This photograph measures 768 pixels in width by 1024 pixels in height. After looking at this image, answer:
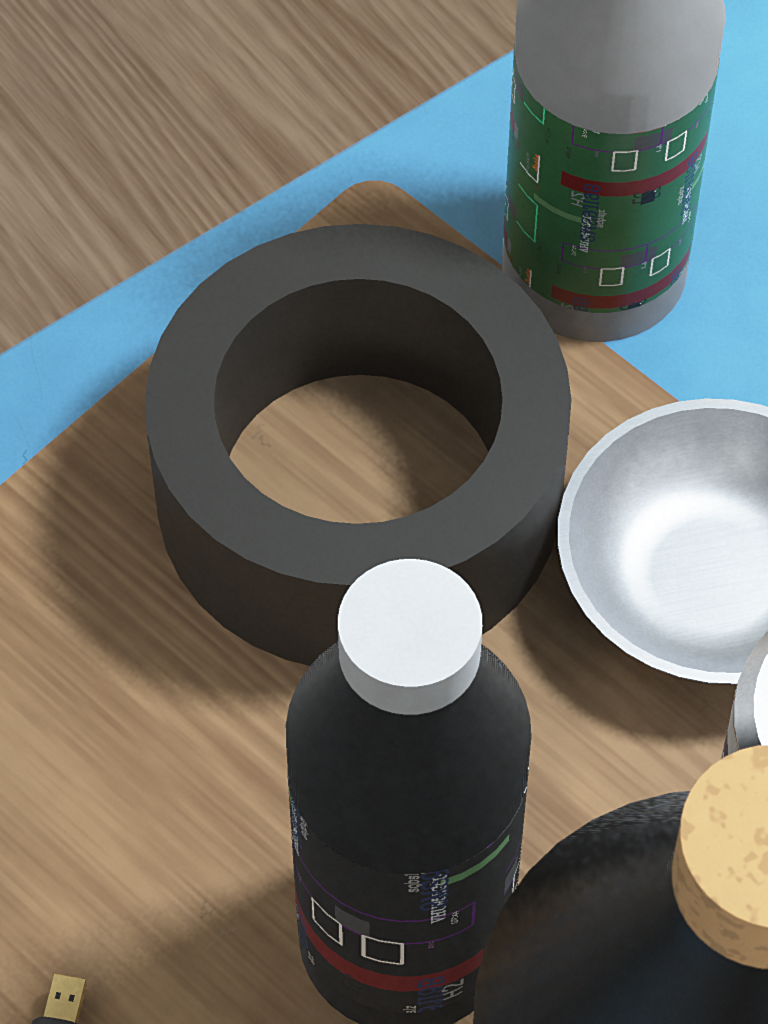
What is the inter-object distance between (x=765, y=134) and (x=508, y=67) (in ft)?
0.26

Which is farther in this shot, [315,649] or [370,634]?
[315,649]

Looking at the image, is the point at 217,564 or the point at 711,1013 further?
the point at 217,564

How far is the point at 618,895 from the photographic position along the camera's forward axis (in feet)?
1.62

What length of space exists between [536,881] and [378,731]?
0.404 feet

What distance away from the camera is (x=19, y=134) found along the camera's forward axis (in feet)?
6.80

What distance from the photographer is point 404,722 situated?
64.5cm

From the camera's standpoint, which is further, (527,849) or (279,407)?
(279,407)

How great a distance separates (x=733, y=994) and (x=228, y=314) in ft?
1.25

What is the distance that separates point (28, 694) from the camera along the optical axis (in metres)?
0.82

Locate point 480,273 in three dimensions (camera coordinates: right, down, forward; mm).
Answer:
(26, -64, 825)

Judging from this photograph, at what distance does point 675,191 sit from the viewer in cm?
81.9

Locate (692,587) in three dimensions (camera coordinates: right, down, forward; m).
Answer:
(0.083, 0.020, 0.827)

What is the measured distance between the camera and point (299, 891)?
735 millimetres

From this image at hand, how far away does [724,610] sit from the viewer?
82.4 centimetres

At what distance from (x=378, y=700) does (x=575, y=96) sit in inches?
8.21

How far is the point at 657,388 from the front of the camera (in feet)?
2.83
